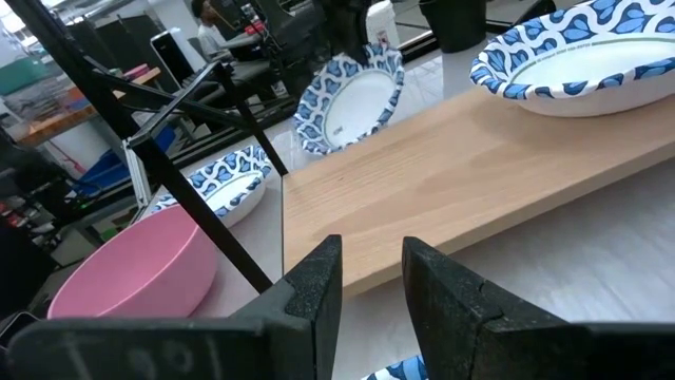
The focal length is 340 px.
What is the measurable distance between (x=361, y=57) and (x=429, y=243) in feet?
1.13

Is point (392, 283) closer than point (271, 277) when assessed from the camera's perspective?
Yes

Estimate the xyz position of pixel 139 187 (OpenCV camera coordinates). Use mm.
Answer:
(-341, -5, 562)

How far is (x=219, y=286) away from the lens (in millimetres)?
332

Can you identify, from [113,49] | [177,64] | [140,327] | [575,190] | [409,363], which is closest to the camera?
[140,327]

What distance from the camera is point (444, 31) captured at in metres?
0.61

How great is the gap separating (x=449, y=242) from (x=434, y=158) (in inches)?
3.95

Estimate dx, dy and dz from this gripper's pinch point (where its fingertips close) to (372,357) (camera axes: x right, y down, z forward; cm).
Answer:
(0.7, 8.4, 9.9)

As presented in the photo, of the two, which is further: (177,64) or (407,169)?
(177,64)

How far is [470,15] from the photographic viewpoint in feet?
1.91

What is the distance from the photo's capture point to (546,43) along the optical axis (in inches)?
13.59

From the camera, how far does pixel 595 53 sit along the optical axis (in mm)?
321

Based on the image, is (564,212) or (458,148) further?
(458,148)

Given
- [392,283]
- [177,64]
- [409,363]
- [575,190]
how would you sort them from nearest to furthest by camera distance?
1. [409,363]
2. [575,190]
3. [392,283]
4. [177,64]

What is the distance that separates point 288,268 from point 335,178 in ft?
0.36

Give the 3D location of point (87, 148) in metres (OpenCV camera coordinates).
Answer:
(-1.156, -0.190, 1.507)

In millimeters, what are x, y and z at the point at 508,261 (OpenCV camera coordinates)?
(107, 46, 219)

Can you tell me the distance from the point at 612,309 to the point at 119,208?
0.74m

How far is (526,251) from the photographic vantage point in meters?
0.22

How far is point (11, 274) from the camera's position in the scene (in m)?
1.34

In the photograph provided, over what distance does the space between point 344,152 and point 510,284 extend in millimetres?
210

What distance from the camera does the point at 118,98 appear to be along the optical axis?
58.3cm

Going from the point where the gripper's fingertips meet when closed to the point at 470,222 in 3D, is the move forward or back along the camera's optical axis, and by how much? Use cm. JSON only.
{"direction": "forward", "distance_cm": 10.4}

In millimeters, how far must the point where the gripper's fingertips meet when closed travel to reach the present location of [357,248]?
130

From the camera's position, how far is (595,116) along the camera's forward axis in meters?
0.25

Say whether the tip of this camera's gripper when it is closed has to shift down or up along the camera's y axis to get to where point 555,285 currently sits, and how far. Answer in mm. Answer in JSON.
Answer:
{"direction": "down", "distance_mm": 36}

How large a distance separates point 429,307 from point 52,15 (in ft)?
2.10
